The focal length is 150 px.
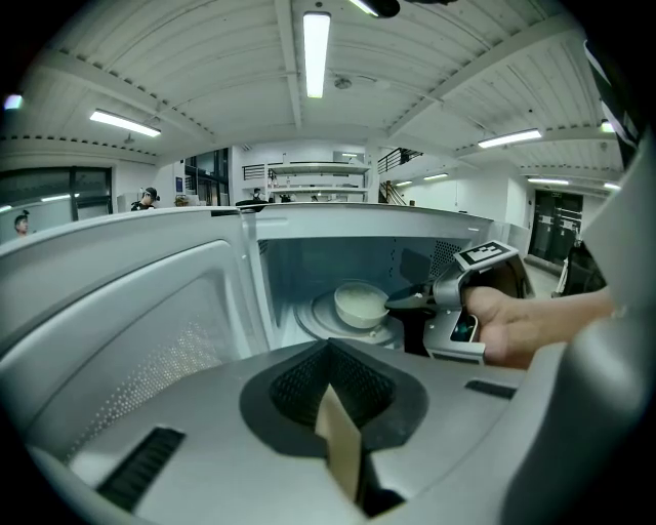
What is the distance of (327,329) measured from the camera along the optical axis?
27.0 centimetres

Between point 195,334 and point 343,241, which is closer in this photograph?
point 195,334

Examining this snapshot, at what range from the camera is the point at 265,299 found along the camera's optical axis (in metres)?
0.177

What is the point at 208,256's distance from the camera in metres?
0.088

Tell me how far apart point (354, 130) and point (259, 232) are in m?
3.761

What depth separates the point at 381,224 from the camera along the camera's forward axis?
157 mm

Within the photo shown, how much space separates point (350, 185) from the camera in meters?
3.204

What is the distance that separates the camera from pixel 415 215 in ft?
0.515

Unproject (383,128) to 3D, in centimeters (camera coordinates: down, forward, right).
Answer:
(-291.2, 259.9, 118.7)

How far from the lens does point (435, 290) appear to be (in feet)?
0.555

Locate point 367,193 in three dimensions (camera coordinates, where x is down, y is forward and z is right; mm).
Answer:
(-1498, 3058, 821)

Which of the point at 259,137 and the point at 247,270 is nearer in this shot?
the point at 247,270

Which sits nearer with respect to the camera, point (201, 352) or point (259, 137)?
point (201, 352)

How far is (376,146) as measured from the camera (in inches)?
109.23

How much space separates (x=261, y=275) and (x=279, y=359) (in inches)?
4.50

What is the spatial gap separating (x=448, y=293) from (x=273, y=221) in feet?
0.680

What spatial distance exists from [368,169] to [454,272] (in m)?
3.207

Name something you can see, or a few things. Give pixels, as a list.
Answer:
- white bowl (362, 305)
- glass turntable (316, 324)
